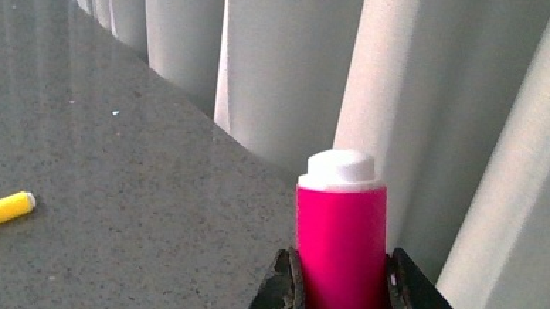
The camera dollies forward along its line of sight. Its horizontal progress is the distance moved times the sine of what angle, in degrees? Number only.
55

